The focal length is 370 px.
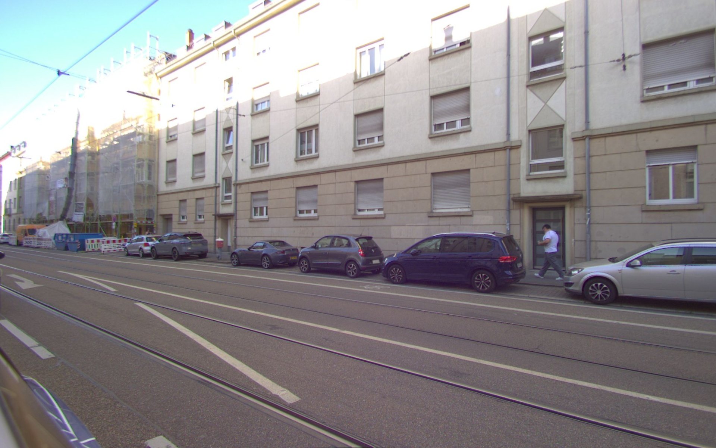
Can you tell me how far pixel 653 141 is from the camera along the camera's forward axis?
1119 centimetres

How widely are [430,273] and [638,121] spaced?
7849 mm

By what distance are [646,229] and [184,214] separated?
28.1 meters

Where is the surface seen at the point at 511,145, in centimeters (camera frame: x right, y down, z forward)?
(579, -274, 1358)

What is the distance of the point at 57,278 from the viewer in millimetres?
12361

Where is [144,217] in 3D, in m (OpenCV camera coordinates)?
(-18.31, -0.46, 32.75)

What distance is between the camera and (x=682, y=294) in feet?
25.6

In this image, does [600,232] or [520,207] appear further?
[520,207]

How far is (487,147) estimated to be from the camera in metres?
14.1

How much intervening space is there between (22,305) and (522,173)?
14.5 meters

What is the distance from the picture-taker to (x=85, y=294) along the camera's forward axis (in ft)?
29.3

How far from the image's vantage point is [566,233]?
1291cm

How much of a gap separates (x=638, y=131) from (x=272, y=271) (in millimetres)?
13982

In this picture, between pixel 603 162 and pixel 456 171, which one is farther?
pixel 456 171

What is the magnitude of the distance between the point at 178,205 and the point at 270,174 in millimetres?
11158

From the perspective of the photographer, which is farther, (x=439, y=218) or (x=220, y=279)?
(x=439, y=218)

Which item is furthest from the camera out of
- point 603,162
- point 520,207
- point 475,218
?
point 475,218

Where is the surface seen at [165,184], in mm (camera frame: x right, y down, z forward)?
(-15285, -3035, 30404)

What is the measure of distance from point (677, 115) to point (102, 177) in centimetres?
3980

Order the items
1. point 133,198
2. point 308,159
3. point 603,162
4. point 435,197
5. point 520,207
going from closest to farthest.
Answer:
point 603,162 < point 520,207 < point 435,197 < point 308,159 < point 133,198

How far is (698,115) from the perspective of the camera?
34.4 ft

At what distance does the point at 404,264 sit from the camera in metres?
11.8

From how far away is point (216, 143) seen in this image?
1019 inches
